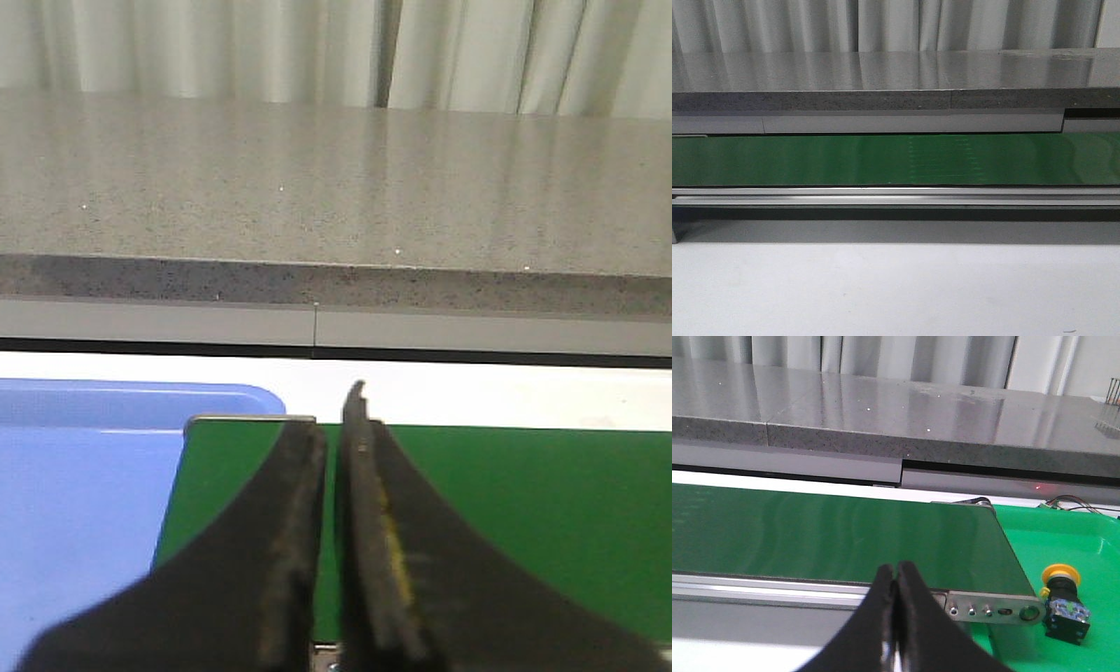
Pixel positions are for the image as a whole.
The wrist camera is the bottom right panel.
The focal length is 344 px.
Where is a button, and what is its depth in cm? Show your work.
Position in the image: (1063, 599)
Edge pixels: (1062, 564), (1069, 642)
Apparent size = √((1069 − 1062)² + (642 − 564)²) = 78 px
Real size ≈ 8.2 cm
Depth = focal length × real size ÷ apparent size = 344 × 8.2 ÷ 78 = 36.2 cm
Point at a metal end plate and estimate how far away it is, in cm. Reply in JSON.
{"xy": [994, 611], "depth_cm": 28.0}
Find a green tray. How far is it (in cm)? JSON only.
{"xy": [1092, 545], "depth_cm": 48.8}
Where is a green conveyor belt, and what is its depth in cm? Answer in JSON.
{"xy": [812, 532], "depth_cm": 33.8}
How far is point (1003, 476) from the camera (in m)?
0.600
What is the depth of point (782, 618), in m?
0.323
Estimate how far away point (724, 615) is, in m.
0.319
